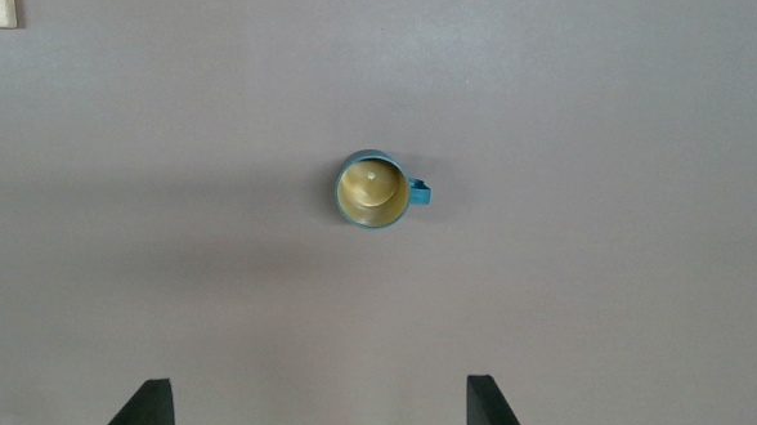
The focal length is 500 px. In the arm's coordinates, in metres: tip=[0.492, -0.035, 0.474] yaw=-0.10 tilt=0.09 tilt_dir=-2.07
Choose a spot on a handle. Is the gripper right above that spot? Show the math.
Handle: at (420, 192)
Where the gripper would land: (353, 178)
Error right in the image ≈ 0.079 m
Error up in the image ≈ -0.009 m
Image right, in the arm's axes = (cos(yaw), sin(yaw)) = (cos(-0.10), sin(-0.10)) = (0.995, -0.100)
Image up, in the arm's axes = (-sin(yaw), cos(yaw)) = (0.100, 0.995)
Move = error right × image right + error up × image up = 0.079 × (0.995, -0.100) + (-0.009) × (0.100, 0.995) = (0.078, -0.017) m
Target = tip + move = (0.492, -0.035) + (0.078, -0.017) = (0.570, -0.052) m
Distance to move = √(0.078² + (-0.017)²) = 0.080 m
Lined up (within 0.02 m)? 0.080 ≥ 0.02, so no
